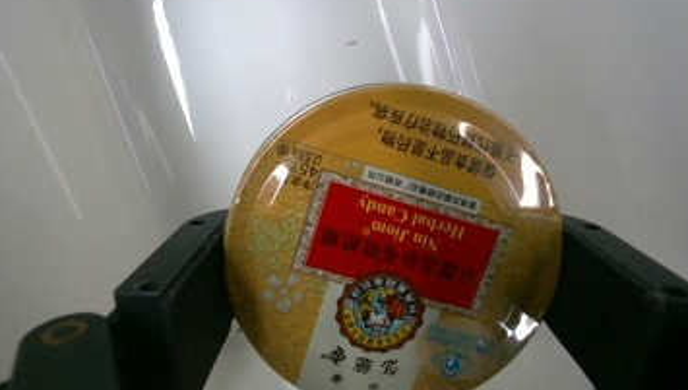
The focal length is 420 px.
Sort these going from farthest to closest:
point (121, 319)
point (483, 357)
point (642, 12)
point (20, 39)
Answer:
point (642, 12) > point (20, 39) > point (483, 357) > point (121, 319)

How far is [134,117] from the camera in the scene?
0.599 feet

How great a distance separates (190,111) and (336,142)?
12.7 centimetres

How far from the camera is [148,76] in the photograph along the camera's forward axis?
0.181 meters

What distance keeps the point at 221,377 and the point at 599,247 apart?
0.593 ft

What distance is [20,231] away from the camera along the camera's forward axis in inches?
7.27

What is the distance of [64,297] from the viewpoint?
0.624 ft

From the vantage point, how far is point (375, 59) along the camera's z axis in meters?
0.188

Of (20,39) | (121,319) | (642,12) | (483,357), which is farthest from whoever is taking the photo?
(642,12)

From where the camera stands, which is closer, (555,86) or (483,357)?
(483,357)

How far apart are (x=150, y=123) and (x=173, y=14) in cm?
4.7

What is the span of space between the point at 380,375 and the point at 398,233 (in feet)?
0.101

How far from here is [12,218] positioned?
184mm

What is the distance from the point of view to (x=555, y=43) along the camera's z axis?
0.195 m

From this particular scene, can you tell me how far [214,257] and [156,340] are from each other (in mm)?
20

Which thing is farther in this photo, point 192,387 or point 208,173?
point 208,173

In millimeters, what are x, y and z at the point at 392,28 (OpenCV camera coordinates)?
(21, -74, 188)

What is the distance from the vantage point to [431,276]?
3.28 inches

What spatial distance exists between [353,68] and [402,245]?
125mm

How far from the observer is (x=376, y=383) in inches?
3.44

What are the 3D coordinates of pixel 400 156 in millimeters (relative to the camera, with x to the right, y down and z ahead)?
(11, -7, 79)

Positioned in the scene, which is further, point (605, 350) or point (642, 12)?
point (642, 12)

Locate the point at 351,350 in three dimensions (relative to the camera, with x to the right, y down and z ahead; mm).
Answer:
(2, 32, 86)
